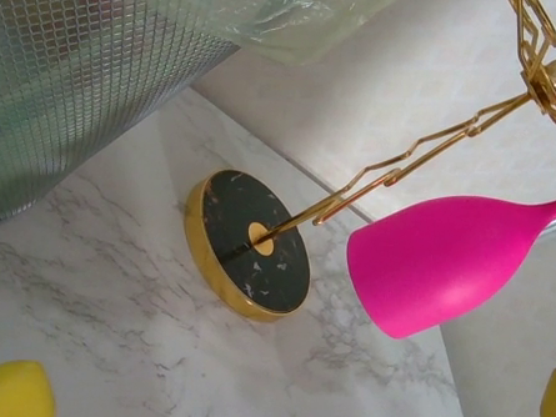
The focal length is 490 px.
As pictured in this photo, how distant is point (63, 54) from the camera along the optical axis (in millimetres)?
164

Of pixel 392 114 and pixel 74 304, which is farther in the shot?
pixel 392 114

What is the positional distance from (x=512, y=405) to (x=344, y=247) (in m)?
0.378

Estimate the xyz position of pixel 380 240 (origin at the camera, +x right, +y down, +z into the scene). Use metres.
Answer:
(0.065, 0.020, 0.309)

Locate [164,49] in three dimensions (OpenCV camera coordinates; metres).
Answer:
(-0.039, -0.055, 0.174)

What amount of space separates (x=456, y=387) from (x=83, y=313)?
2.221 ft

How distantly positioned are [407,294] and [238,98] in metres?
0.354

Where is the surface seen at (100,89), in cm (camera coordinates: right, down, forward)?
(-6.6, -4.4, 18.7)

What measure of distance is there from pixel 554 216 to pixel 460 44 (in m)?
0.312

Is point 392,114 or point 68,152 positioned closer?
point 68,152

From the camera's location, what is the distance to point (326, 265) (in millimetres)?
594

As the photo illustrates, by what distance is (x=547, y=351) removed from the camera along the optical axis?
72.5 centimetres

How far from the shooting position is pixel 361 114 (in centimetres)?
60.6

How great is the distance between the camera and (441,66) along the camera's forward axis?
55.5cm

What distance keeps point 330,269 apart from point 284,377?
19.0 centimetres

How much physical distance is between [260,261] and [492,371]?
525 millimetres

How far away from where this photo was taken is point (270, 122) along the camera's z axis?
607 mm

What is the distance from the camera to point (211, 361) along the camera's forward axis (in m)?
0.379

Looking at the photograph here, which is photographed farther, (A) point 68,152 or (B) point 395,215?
(B) point 395,215

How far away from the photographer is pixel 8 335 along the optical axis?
0.272m

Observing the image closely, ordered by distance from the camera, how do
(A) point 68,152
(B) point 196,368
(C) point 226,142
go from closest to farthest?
1. (A) point 68,152
2. (B) point 196,368
3. (C) point 226,142

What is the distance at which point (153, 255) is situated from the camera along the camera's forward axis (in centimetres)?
38.5

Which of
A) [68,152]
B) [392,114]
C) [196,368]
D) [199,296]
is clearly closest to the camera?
[68,152]
